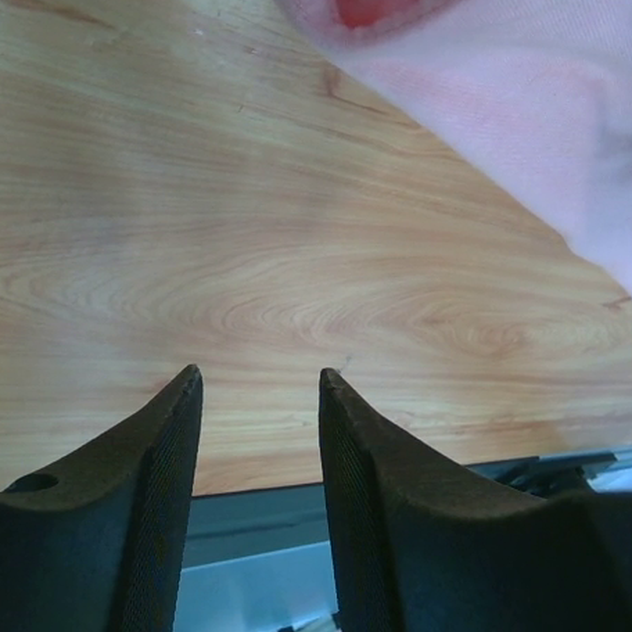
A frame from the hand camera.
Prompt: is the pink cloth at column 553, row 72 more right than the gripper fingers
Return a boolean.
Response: True

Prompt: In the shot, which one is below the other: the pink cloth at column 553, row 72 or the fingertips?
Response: The fingertips.

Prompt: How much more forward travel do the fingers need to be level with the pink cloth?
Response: 7.2 cm.

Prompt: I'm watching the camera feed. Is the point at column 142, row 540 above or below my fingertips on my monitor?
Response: Below.

